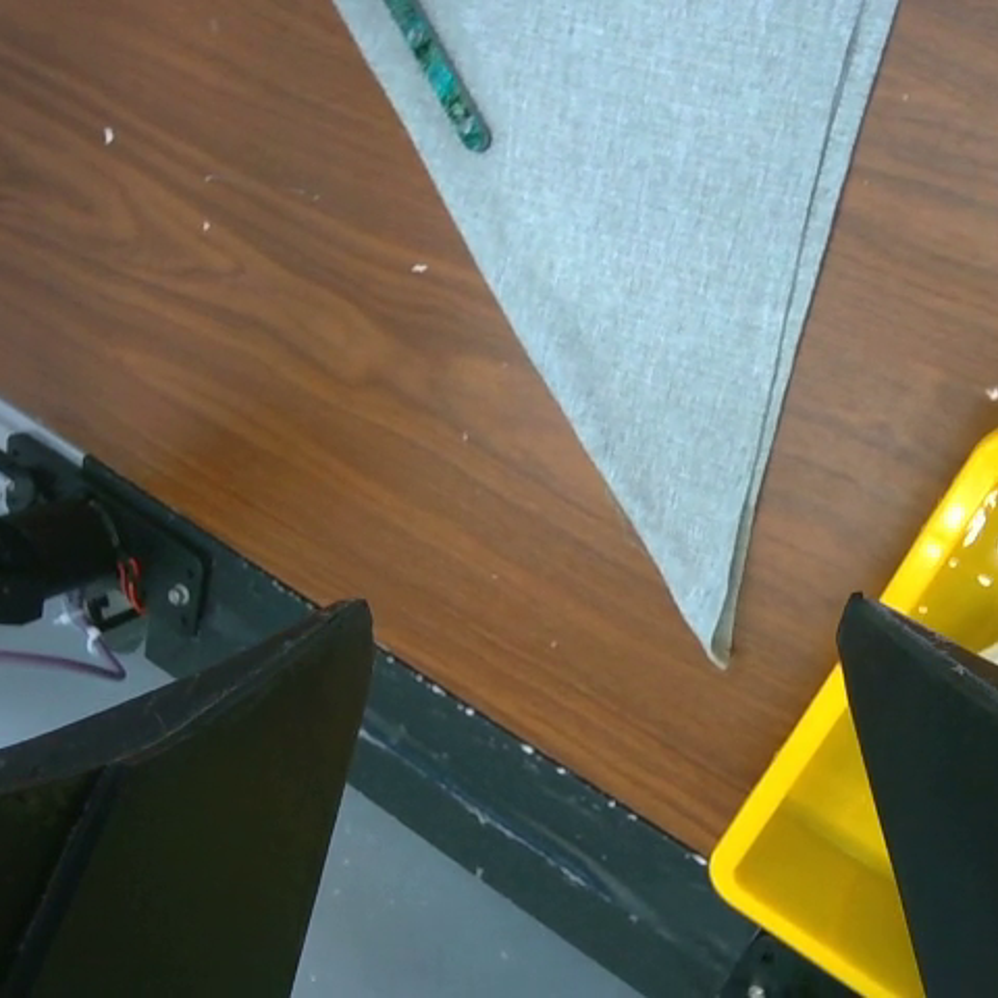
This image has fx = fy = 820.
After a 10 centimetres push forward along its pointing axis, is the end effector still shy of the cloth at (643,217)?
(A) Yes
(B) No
A

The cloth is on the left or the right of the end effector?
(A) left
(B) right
B

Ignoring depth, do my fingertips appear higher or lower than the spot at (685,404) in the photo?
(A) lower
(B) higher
A

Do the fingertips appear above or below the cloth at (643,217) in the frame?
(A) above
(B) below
B

